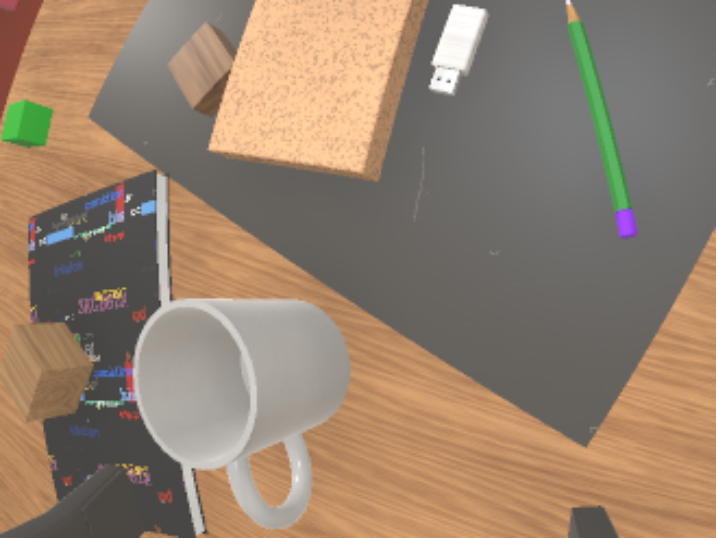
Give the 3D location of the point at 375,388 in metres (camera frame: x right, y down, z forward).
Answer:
(0.008, 0.058, 0.259)

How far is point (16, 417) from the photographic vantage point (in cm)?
39.5

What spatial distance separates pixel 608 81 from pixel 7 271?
1.518 feet

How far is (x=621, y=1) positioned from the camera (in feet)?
0.719

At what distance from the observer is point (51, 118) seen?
1.277 ft

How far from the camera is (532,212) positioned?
232 mm

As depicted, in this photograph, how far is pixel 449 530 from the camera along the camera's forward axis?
0.788 feet

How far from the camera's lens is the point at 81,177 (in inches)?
14.32

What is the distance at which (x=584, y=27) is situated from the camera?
222mm

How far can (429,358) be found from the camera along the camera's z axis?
0.249m

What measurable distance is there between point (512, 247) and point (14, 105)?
0.396 metres

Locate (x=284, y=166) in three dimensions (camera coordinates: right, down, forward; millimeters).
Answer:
(-41, -54, 288)
